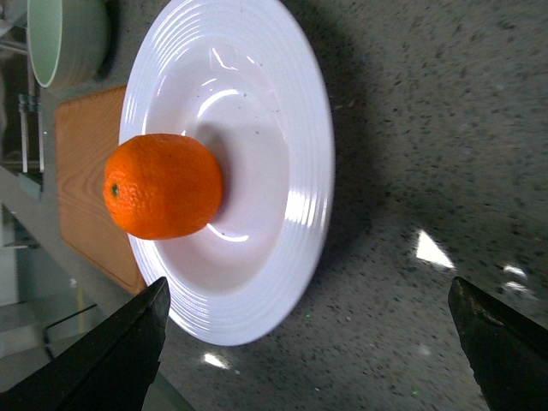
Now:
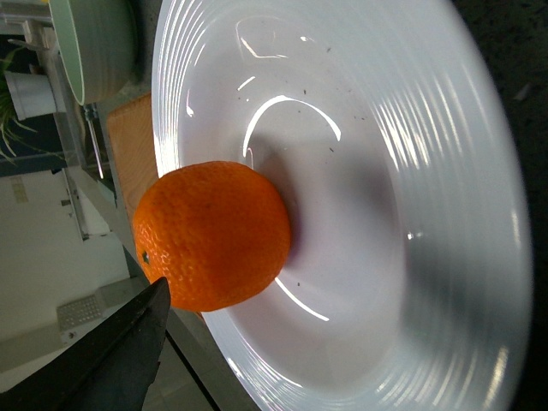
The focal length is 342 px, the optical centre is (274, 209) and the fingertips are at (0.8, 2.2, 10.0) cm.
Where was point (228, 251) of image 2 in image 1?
[180, 187]
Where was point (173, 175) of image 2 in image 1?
[146, 134]
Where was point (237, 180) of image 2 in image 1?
[191, 145]
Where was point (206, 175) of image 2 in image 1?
[170, 138]
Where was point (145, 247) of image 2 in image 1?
[117, 181]
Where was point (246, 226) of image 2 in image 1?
[194, 174]
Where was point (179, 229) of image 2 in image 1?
[149, 165]
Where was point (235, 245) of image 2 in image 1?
[185, 184]
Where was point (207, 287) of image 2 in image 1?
[161, 210]
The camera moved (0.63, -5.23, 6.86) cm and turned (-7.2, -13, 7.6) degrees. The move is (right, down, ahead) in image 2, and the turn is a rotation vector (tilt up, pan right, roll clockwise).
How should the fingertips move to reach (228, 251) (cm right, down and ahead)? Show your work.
Same point in image 1: (180, 187)
Lens distortion: small
With the camera's turn undone = (180, 187) rotated by (7.2, 13, -7.6) degrees = (254, 152)
Disparity in y = 152 - 251 = -99 px
Pixels from centre = 152 - 209 = -57 px
Depth = (focal length × move down - pixels from centre × move ahead) / disparity = (342 × (-5.23) - (-57) × 6.86) / (-99) = (-1788.66 - (-391.02)) / (-99) = -1397.64 / (-99) = 14.1 cm
Right of the camera = (x - centre x) × depth / focal length = (228 - 274) × 14.1 / 342 = -1.9 cm
Down from the camera = (y - centre y) × depth / focal length = (251 - 209) × 14.1 / 342 = 1.7 cm
From the fingertips = (right, down, depth) - fingertips = (-1.9, 1.7, 14.1) - (0.8, 2.2, 10.0) = (-2.7, -0.5, 4.1) cm
Would closing now pinch that exact spot? no
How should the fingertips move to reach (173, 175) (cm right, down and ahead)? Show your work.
Same point in image 1: (146, 134)
Lens distortion: small
With the camera's turn undone = (146, 134) rotated by (7.2, 13, -7.6) degrees = (215, 106)
Disparity in y = 106 - 175 = -69 px
Pixels from centre = 106 - 209 = -103 px
Depth = (focal length × move down - pixels from centre × move ahead) / disparity = (342 × (-5.23) - (-103) × 6.86) / (-69) = (-1788.66 - (-706.58)) / (-69) = -1082.08 / (-69) = 15.7 cm
Right of the camera = (x - centre x) × depth / focal length = (173 - 274) × 15.7 / 342 = -4.6 cm
Down from the camera = (y - centre y) × depth / focal length = (175 - 209) × 15.7 / 342 = -1.6 cm
From the fingertips = (right, down, depth) - fingertips = (-4.6, -1.6, 15.7) - (0.8, 2.2, 10.0) = (-5.4, -3.8, 5.7) cm
Would closing now pinch that exact spot? no
